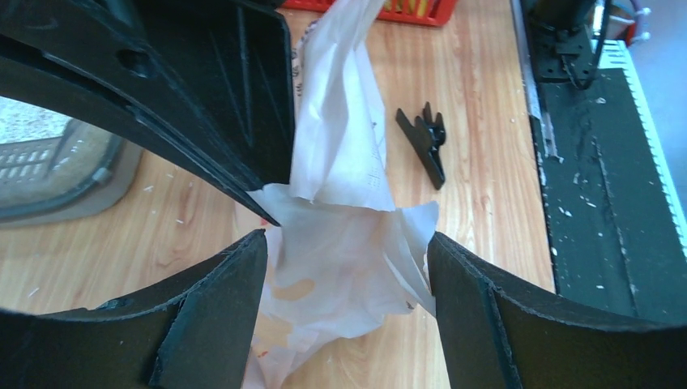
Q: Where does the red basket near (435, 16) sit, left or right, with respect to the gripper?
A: right
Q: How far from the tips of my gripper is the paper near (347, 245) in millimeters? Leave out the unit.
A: 11
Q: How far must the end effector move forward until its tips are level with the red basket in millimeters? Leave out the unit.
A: 373
